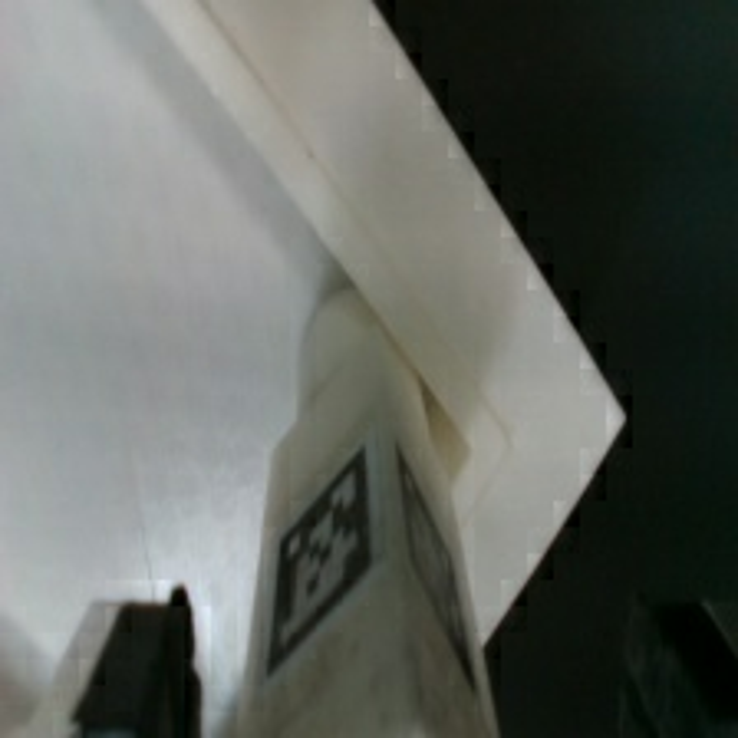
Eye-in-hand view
- Can you tell how far the point at x=57, y=393 is from the camera?
- 6 inches
- What distance separates the point at x=159, y=377 from the camera?
- 6 inches
- Is the point at x=637, y=489 farther from the camera than the point at x=578, y=377? True or false?
- true
- what is distance of the point at x=172, y=225 to the camera
- 5 inches
